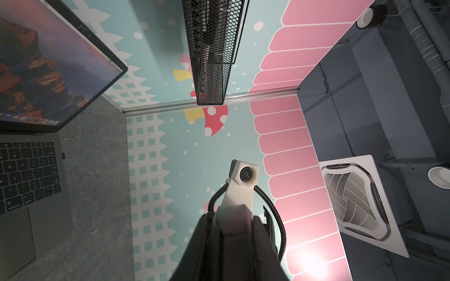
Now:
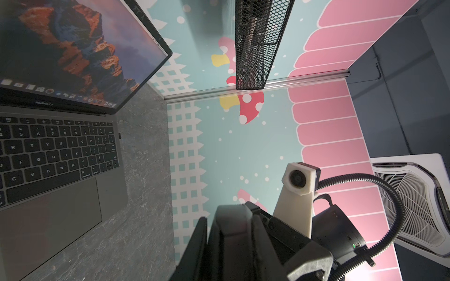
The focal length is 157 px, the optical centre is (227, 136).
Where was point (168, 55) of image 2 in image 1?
[123, 70]
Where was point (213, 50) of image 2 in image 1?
[174, 66]
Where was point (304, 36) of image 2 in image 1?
[258, 57]
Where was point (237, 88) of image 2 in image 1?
[198, 103]
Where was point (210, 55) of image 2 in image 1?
[171, 70]
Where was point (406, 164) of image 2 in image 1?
[349, 164]
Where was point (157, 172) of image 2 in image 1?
[113, 193]
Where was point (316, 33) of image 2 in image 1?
[269, 56]
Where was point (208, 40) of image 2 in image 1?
[168, 56]
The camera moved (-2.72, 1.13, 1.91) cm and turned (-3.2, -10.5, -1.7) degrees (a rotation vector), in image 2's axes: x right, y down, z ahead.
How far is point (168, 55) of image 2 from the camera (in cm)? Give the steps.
In image 1: (123, 70)
Lens distortion: small, but non-square pixels can throw off triangulation
Depth ≈ 37.4 cm
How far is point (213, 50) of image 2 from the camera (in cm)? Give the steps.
In image 1: (174, 66)
Lens distortion: small, but non-square pixels can throw off triangulation
Depth ≈ 56.5 cm
